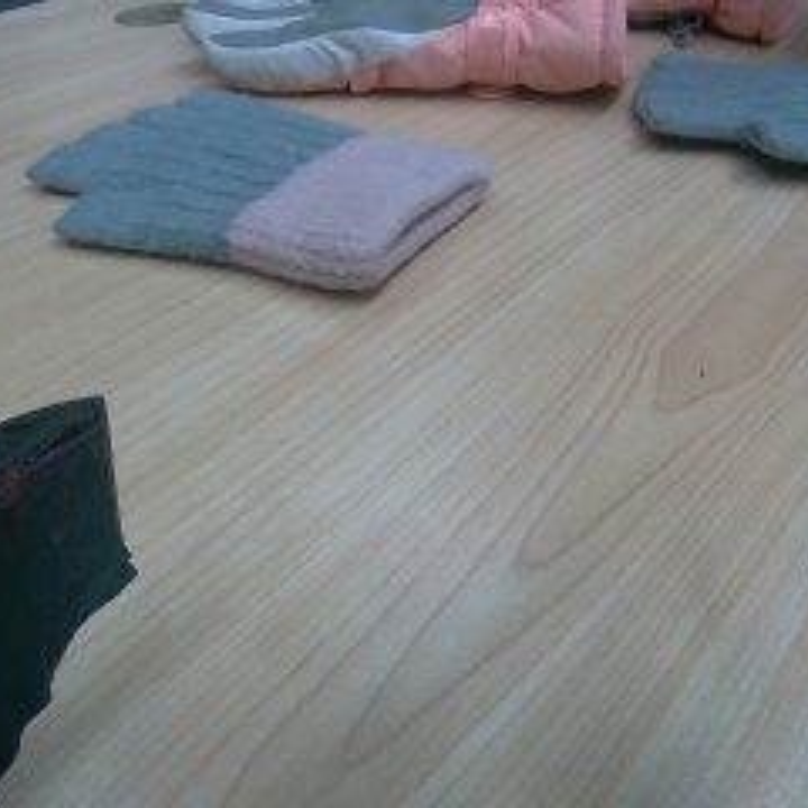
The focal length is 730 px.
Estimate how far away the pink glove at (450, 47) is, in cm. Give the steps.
Actual size ≈ 18.3 cm
Opposite edges: (200, 47), (627, 47)
Apparent size = 627 - 200 = 427 px
Distance = focal length × actual size / apparent size = 730 × 18.3 / 427 = 31.3 cm
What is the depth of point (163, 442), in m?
0.174
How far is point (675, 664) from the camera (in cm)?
13.1
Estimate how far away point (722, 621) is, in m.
0.137
